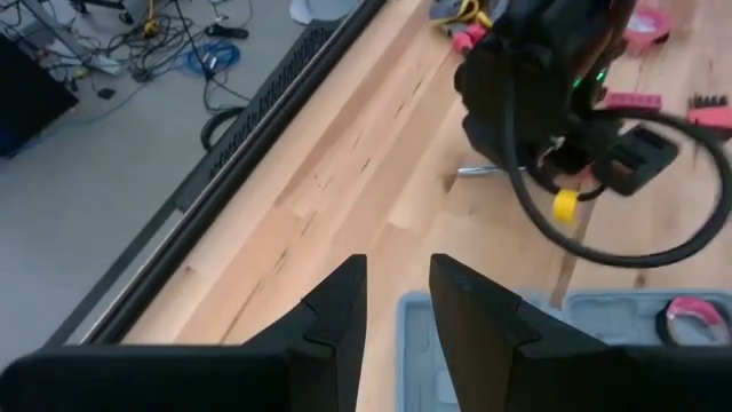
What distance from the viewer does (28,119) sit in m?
1.911

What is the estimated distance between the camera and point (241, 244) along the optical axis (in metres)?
0.406

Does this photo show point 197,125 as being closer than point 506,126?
No

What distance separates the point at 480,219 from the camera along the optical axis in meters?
0.366

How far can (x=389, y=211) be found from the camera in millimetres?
391

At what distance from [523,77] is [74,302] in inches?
68.99

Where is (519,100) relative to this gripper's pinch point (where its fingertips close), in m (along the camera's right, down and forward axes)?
(0.093, -0.094, 0.143)

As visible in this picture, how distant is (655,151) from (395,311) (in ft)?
0.766

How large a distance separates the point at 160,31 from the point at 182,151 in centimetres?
109.2

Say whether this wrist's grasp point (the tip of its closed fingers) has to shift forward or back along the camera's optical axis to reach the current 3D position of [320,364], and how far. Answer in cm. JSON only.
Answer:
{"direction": "back", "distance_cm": 6.4}

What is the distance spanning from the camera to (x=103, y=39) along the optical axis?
234.7 cm

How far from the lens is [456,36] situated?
484mm

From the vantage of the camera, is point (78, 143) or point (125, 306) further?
point (78, 143)

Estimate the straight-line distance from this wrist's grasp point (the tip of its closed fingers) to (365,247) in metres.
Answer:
0.267

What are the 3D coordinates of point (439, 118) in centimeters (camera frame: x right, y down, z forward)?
(8.4, -10.9, 44.1)

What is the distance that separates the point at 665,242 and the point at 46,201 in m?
2.250

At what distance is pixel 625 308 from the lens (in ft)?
0.958

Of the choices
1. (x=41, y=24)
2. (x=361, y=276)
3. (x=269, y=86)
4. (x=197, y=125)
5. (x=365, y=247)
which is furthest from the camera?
(x=41, y=24)

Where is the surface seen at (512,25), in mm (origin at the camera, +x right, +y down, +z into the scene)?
(89, -114, 228)

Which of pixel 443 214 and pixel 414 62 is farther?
pixel 414 62

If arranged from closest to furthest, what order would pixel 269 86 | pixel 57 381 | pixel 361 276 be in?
pixel 57 381
pixel 361 276
pixel 269 86

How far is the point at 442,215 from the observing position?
14.83 inches

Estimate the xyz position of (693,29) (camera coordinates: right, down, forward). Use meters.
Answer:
(0.387, -0.215, 0.438)

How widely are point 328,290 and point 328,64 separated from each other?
49.2 cm

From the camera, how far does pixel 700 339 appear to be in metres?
0.272

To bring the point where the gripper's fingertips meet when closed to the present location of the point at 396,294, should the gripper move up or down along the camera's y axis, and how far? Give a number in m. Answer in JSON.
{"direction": "down", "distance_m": 0.060}

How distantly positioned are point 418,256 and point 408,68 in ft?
0.891
